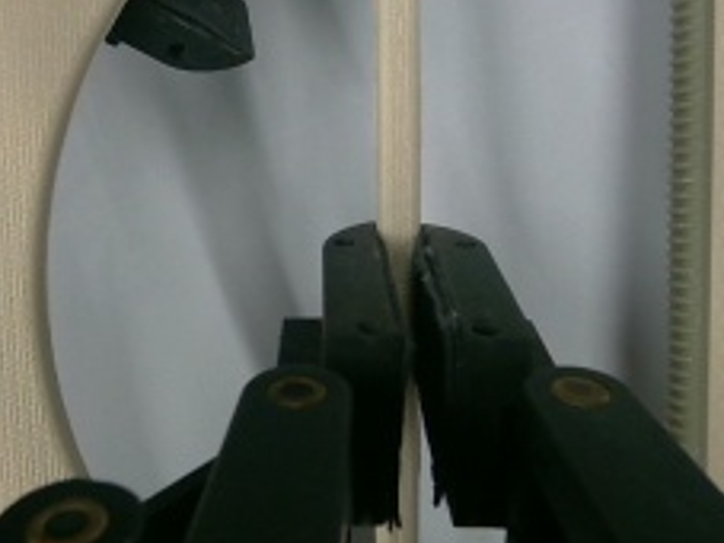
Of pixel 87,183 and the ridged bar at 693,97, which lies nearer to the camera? Going with the ridged bar at 693,97.
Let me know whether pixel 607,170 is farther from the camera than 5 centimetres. yes
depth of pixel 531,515 That's 2.7 inches.
